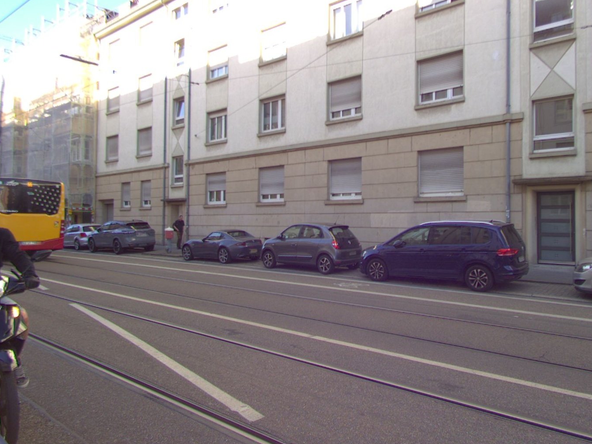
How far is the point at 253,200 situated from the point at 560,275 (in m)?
13.5

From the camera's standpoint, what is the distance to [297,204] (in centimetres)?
1922

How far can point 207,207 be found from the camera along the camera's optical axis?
23.4 metres

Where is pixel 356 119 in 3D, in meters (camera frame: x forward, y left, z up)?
(17.06, -2.39, 3.95)

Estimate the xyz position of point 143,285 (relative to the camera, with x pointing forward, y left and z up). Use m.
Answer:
(10.60, 3.56, -1.46)

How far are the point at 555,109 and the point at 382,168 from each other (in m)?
6.38

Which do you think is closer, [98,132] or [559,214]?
[559,214]

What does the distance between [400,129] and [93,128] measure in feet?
80.5

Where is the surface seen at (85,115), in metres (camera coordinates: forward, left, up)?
(32.59, 15.20, 7.55)

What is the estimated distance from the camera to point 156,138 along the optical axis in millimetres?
26984

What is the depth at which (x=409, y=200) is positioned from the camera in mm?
15588

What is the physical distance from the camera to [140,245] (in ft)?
72.5

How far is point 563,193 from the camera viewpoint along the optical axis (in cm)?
1264

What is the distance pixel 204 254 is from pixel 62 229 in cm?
536

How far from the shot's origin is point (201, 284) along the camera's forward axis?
35.8 feet

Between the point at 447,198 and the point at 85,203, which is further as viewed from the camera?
the point at 85,203

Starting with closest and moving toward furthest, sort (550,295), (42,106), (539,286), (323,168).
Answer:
(550,295)
(539,286)
(323,168)
(42,106)

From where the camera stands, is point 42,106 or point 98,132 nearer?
point 98,132

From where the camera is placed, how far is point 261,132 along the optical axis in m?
21.0

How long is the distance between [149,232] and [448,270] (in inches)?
640

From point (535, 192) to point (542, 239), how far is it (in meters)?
1.44

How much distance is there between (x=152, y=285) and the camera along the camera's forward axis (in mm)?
10670

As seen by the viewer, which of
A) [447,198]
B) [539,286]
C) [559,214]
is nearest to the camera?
[539,286]
